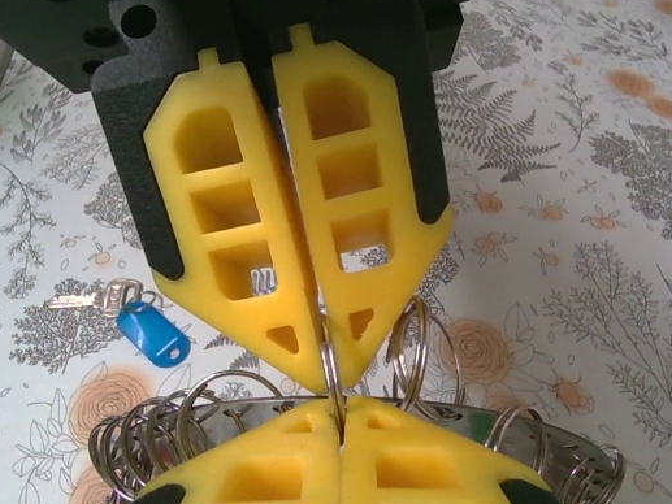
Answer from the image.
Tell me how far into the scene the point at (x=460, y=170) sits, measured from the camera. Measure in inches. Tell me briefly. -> Approximately 14.7 inches.
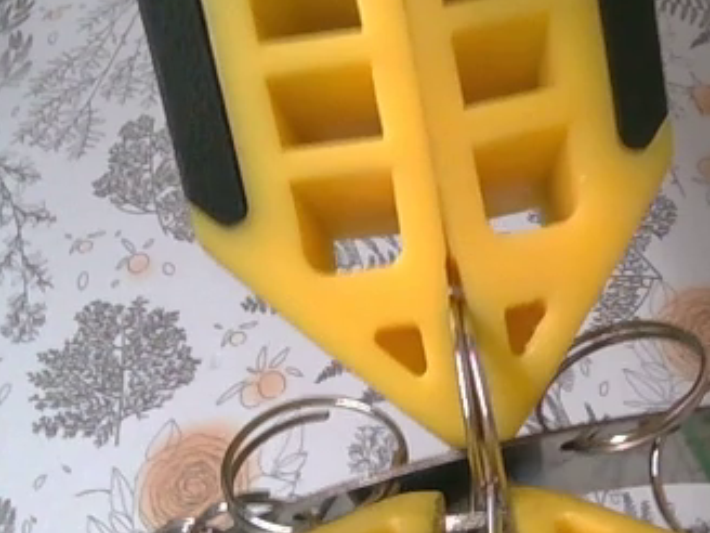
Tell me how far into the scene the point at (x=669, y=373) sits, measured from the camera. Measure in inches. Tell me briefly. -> Approximately 11.9 inches.
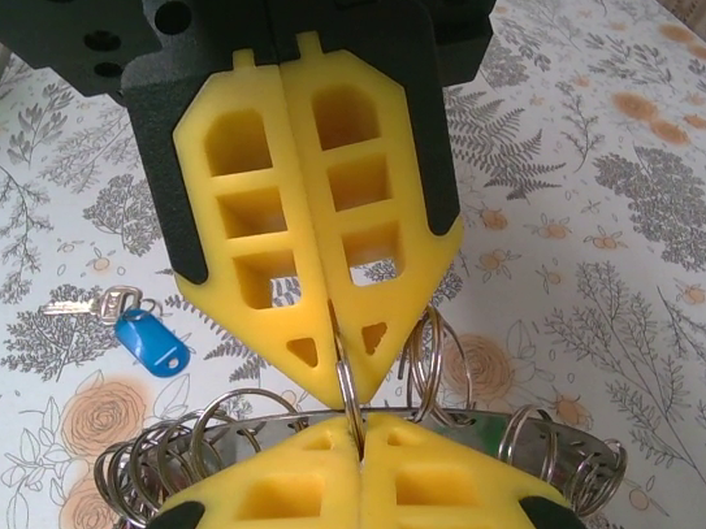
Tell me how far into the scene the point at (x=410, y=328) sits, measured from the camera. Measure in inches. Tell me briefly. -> Approximately 3.7 inches.
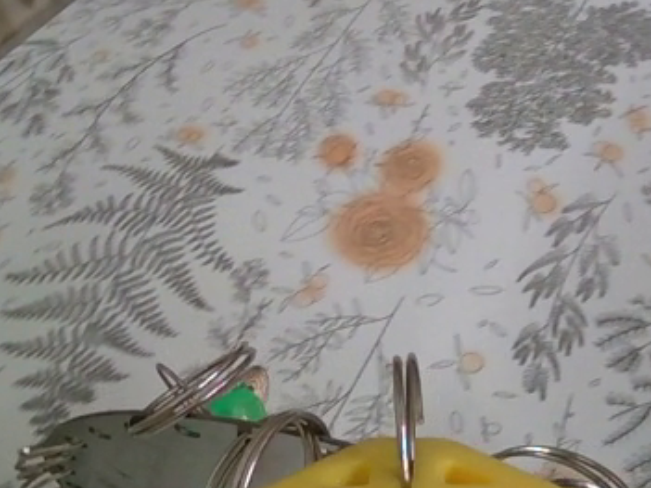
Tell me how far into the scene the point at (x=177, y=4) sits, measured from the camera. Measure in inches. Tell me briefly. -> Approximately 18.2 inches.
